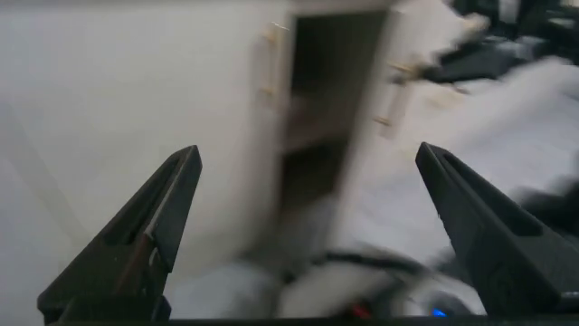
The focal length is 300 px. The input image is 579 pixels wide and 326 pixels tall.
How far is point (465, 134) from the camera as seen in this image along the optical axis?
1.301 metres

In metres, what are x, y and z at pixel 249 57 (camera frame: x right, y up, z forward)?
(-0.061, 0.164, 0.447)

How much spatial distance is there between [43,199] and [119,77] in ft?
0.650

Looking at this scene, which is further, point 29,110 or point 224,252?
point 224,252

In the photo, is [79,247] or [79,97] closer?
[79,97]

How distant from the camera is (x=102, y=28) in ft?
1.013

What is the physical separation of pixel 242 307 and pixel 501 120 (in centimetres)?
149.0

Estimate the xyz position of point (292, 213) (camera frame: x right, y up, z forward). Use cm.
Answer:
(1.0, -14.3, 88.9)

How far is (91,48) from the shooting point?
314mm

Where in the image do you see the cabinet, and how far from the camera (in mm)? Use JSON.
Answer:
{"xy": [317, 136], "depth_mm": 689}

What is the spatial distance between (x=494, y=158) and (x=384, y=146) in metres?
0.832

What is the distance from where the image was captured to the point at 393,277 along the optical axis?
639 mm

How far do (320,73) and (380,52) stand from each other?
161mm

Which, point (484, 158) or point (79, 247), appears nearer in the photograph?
point (79, 247)

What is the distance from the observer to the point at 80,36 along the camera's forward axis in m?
0.301

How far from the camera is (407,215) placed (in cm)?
109.0

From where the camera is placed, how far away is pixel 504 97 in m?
1.270

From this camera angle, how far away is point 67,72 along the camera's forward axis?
315 mm
